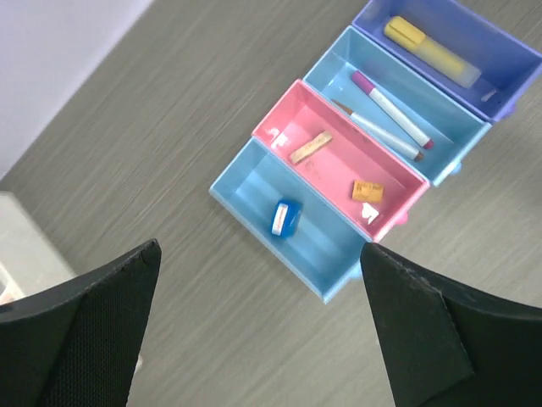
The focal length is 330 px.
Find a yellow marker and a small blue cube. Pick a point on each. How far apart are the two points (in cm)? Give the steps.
Yellow marker: at (400, 30), depth ≈ 36.9 cm
Small blue cube: at (286, 214), depth ≈ 35.7 cm
Difference in the image plane ≈ 24.2 cm
Depth difference = 36.9 − 35.7 = 1.2 cm
Straight-line distance = √(difference in the image plane² + depth difference²) = √(24.2² + 1.2²) = 24.2 cm
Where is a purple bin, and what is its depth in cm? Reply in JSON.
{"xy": [509, 64], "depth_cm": 32.2}
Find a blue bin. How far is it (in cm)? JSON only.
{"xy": [323, 252], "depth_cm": 39.5}
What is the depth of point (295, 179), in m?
0.41
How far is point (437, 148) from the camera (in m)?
0.37
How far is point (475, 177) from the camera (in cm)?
36.7
